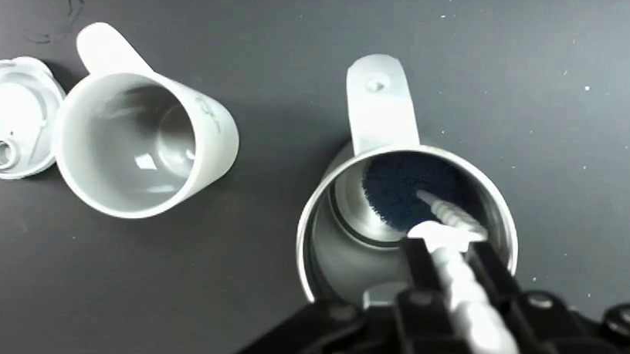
### How far from the camera would you say the spot at (523,93) is? Roughly is fine.
17 in

### Looking at this photo, what's the depth of the spot at (118,132)? Roughly is fine.
16 in

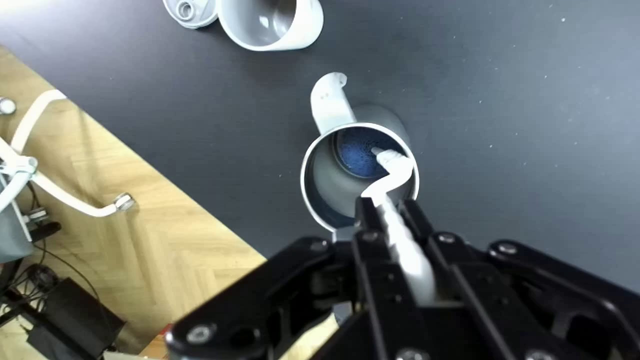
### How far from the camera would you say the spot at (400,76) is? Roughly is fine.
18 in

### Looking at this photo, what's the depth of the spot at (151,251)? Roughly is fine.
63 in

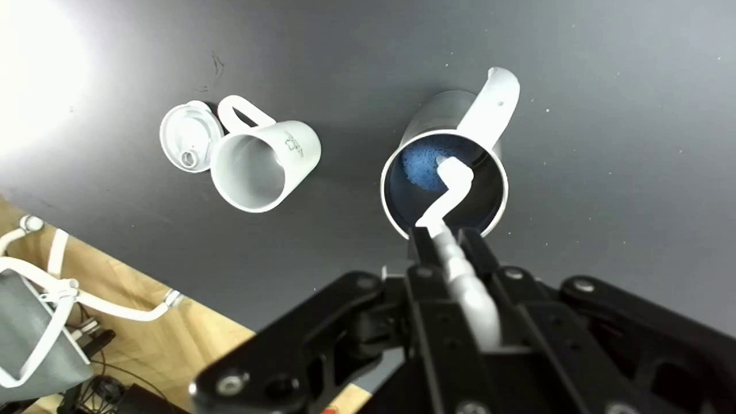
### How far from the camera would you say the spot at (50,356) is? Roughly is fine.
49 in

### Looking at this photo, what's the depth of the spot at (470,34)? Roughly is fine.
18 in

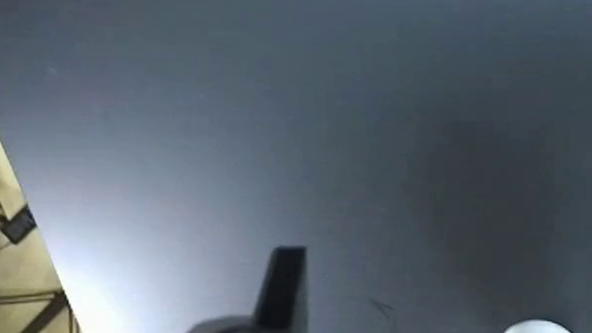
### How far from the camera would you say the spot at (121,185) is? Roughly is fine.
26 in

### Looking at this photo, what's the depth of the spot at (480,118)? Roughly is fine.
21 in

